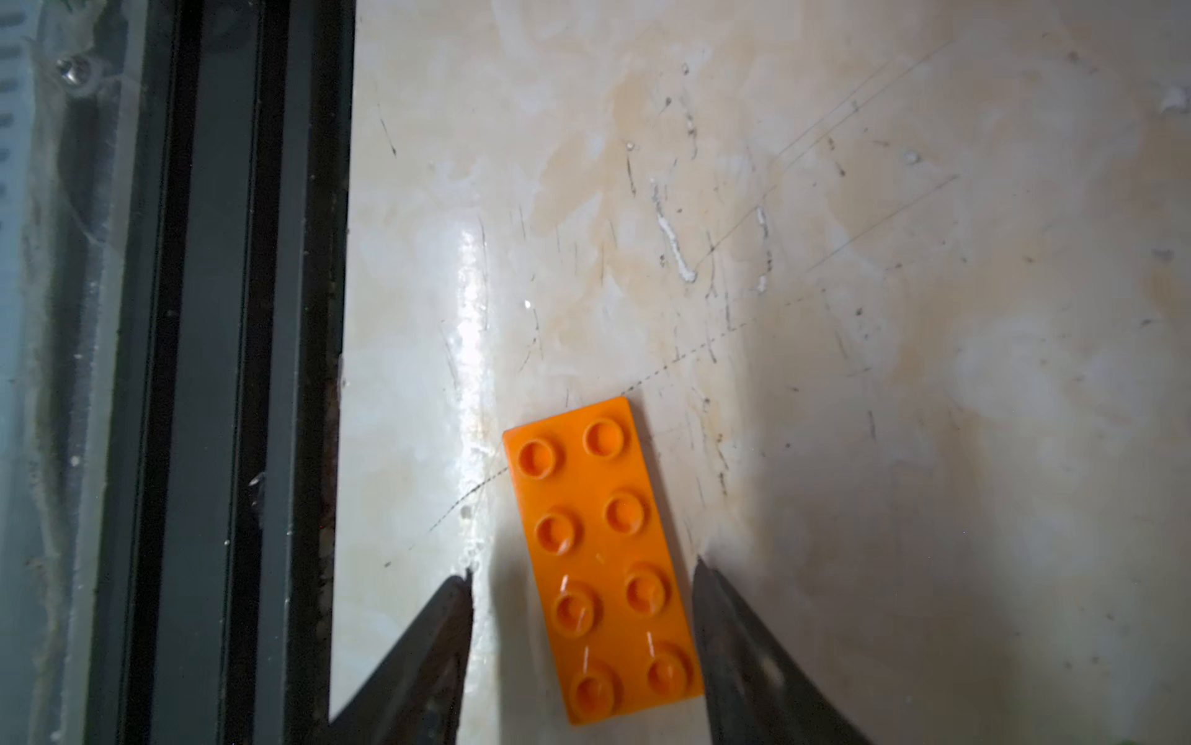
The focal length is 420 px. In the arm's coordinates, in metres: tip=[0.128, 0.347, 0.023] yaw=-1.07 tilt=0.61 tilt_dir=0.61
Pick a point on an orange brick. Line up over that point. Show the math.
Orange brick: at (603, 562)
Where the gripper would land: (584, 597)
Offset right in the image ≈ 0.004 m
Offset up in the image ≈ 0.008 m
Image right, in the arm's axes = (cos(yaw), sin(yaw)) = (cos(-1.07), sin(-1.07)) = (0.480, -0.877)
Image up, in the arm's axes = (-sin(yaw), cos(yaw)) = (0.877, 0.480)
Move = offset right × image right + offset up × image up = 0.004 × (0.480, -0.877) + 0.008 × (0.877, 0.480) = (0.009, 0.000) m
Target = tip + move = (0.128, 0.347) + (0.009, 0.000) = (0.137, 0.347) m
Length of the move = √(0.009² + 0.000²) = 0.009 m
Lined up already (within 0.02 m)? 0.009 < 0.02, so yes
